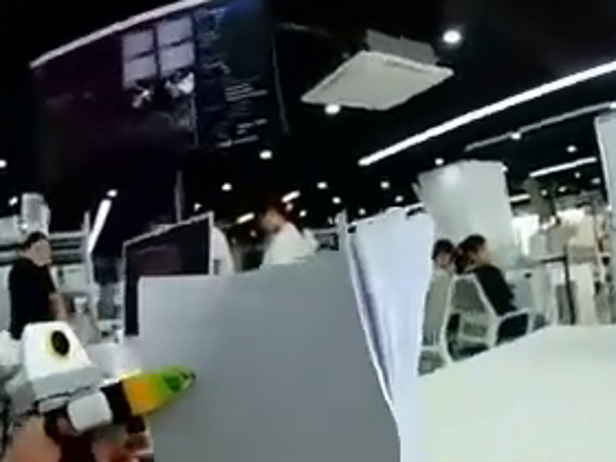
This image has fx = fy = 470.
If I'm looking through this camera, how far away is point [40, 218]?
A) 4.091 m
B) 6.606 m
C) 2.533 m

A

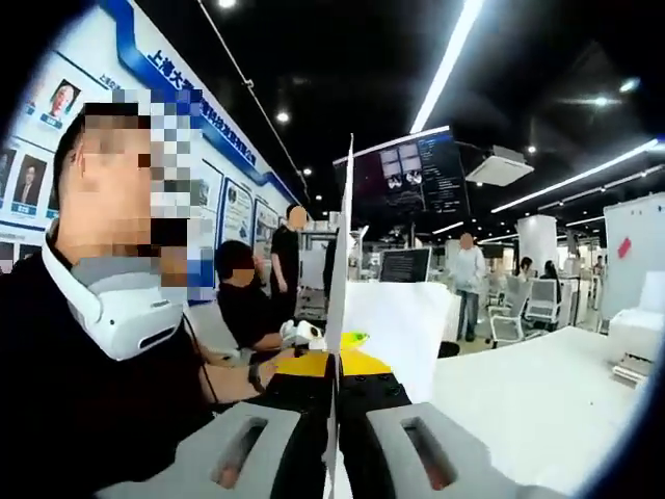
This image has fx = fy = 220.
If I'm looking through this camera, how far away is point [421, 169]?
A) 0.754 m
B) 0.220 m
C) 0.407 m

A

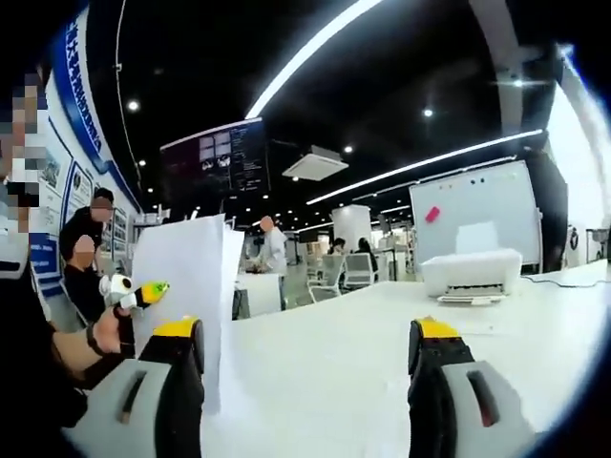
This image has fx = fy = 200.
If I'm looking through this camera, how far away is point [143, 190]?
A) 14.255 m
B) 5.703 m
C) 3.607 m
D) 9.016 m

C

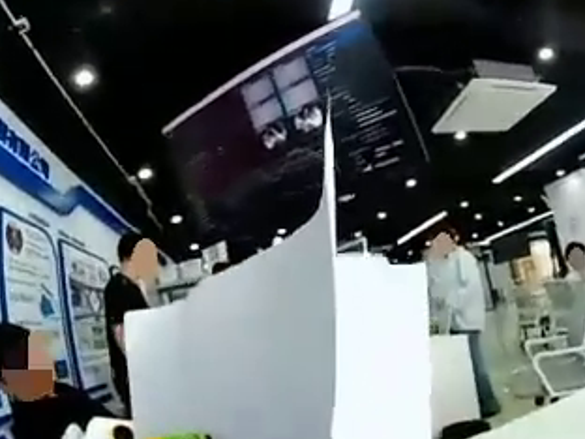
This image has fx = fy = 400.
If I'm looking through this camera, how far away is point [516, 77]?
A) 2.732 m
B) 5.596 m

A

